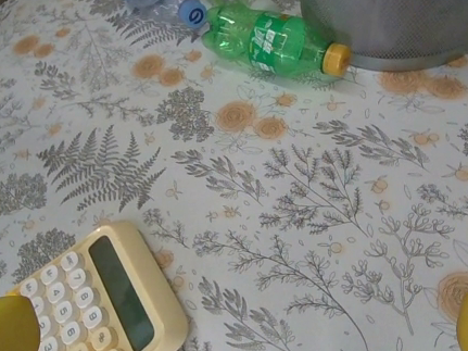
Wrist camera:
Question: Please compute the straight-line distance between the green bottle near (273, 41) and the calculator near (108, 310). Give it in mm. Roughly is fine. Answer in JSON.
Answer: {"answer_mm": 281}

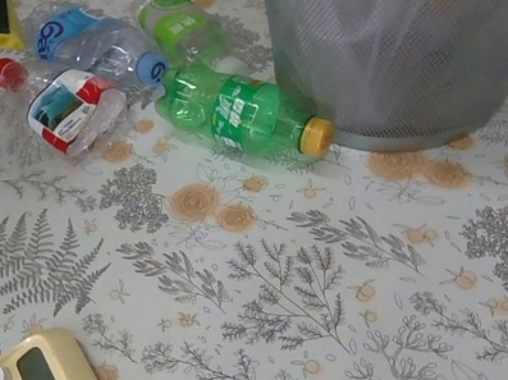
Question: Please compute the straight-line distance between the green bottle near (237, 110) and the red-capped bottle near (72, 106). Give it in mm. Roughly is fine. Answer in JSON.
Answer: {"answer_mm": 171}

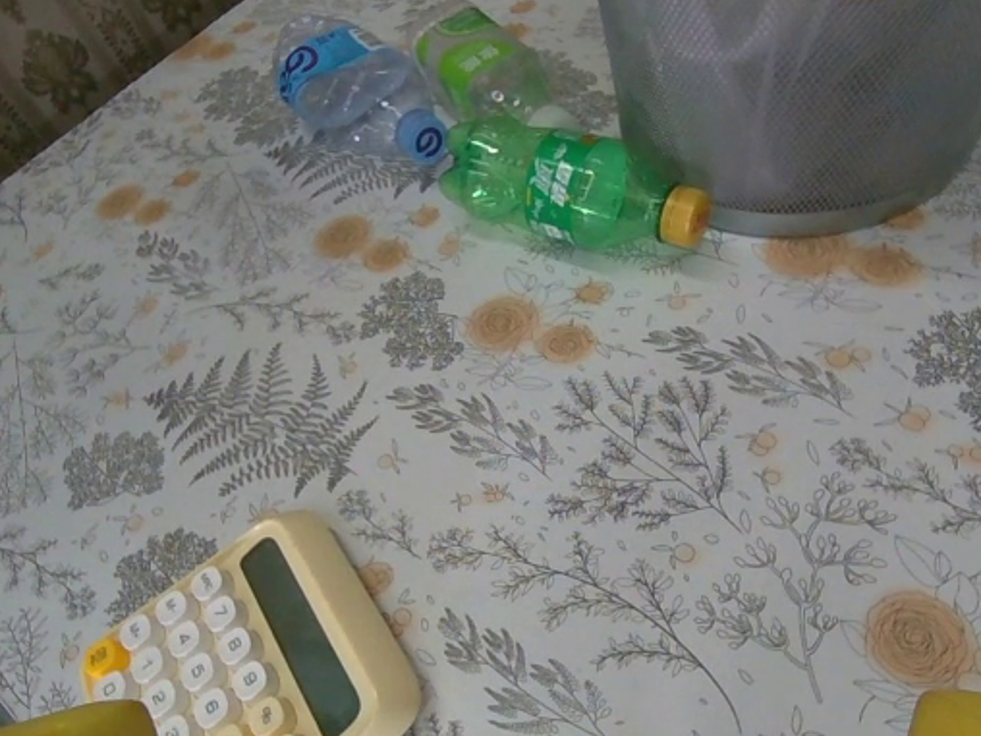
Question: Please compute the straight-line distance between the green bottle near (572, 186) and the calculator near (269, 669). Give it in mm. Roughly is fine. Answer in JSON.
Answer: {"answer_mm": 282}

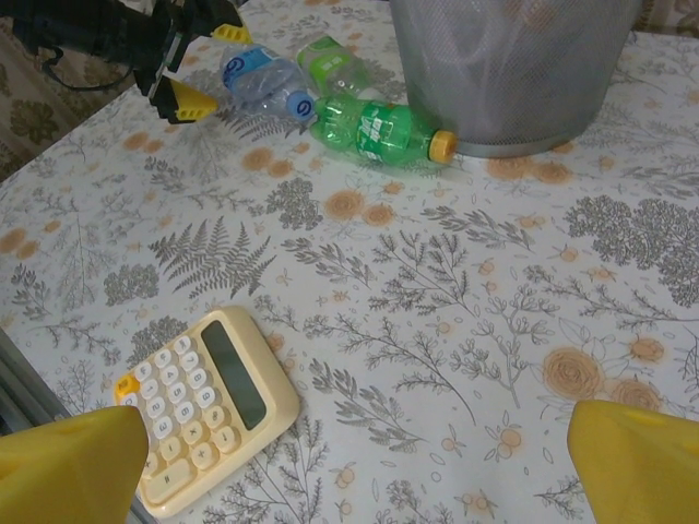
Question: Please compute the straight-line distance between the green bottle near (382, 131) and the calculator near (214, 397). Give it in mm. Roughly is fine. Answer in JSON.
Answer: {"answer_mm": 286}

